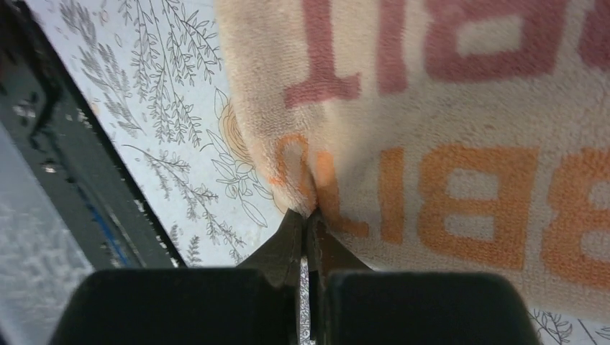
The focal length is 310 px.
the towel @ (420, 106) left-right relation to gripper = Right.
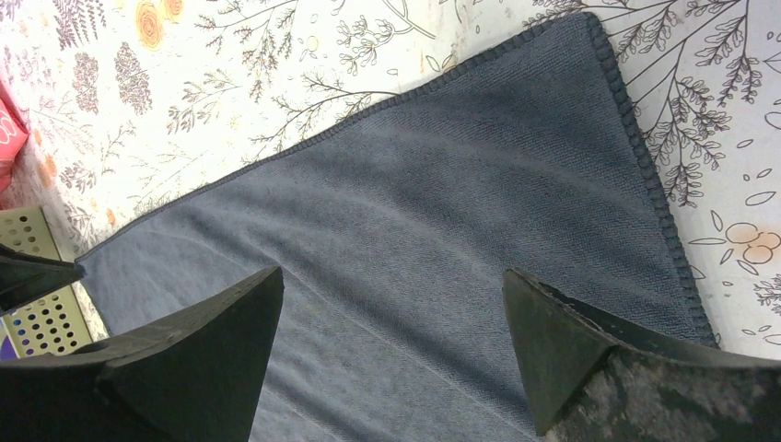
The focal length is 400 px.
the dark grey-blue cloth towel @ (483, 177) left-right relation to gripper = Right.
